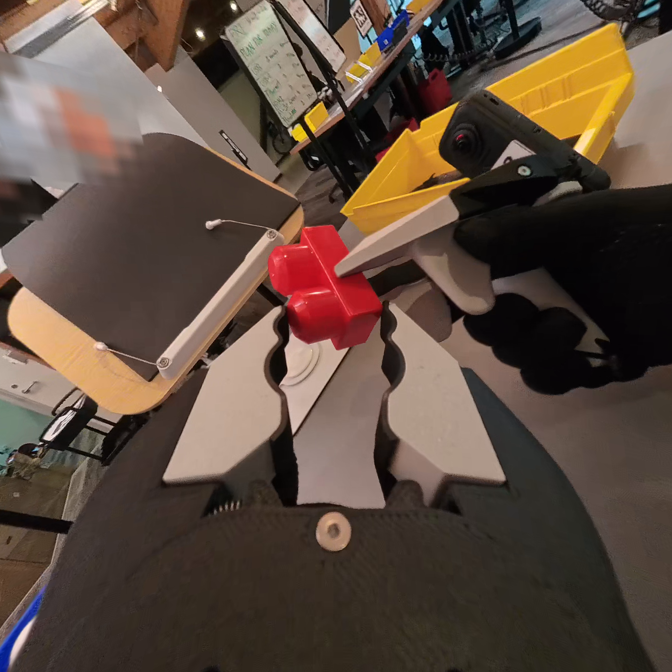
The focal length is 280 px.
Input: What's the range from the camera to the grey table at pixel (x=592, y=448)? Reply in plain English.
Output: Along the camera's viewing axis, the grey table at pixel (x=592, y=448) is 18.9 centimetres out.
Input: How far does the yellow bin at pixel (x=560, y=83) lie from the point of view of this shot? Reply in plain English.
Output: The photo places the yellow bin at pixel (x=560, y=83) at a depth of 33.8 centimetres.
Input: which one is more distant the red two-stud toy block at pixel (x=327, y=309) or the spot at pixel (x=319, y=203)
Reply in plain English.
Output: In terms of distance to the camera, between the red two-stud toy block at pixel (x=327, y=309) and the spot at pixel (x=319, y=203) the larger belongs to the spot at pixel (x=319, y=203).
Input: Give the 3D distance separating the grey table at pixel (x=592, y=448) and the red two-stud toy block at pixel (x=327, y=309). Reply in plain English.
Output: The Euclidean distance from the grey table at pixel (x=592, y=448) to the red two-stud toy block at pixel (x=327, y=309) measures 20.5 centimetres.
Input: Tell which is farther away: the spot at pixel (x=22, y=665) or the spot at pixel (x=393, y=51). Reply in plain English.
Output: Comparing the spot at pixel (x=393, y=51) and the spot at pixel (x=22, y=665), the more distant object is the spot at pixel (x=393, y=51).
Input: How far is the spot at pixel (x=233, y=266) from the yellow bin at pixel (x=560, y=83)? Reply in plain English.
Output: The yellow bin at pixel (x=560, y=83) lies at a distance from the spot at pixel (x=233, y=266) of about 45.1 centimetres.
Input: How much distance separates the camera from the spot at pixel (x=233, y=266)? Reply in plain English.
Output: The distance between the lens and the spot at pixel (x=233, y=266) is 34.7 centimetres.
Input: Which is farther away in this picture, the spot at pixel (x=352, y=67) or the spot at pixel (x=25, y=419)? Reply in plain English.
Output: Of the spot at pixel (x=352, y=67) and the spot at pixel (x=25, y=419), the one farther from the camera is the spot at pixel (x=25, y=419).
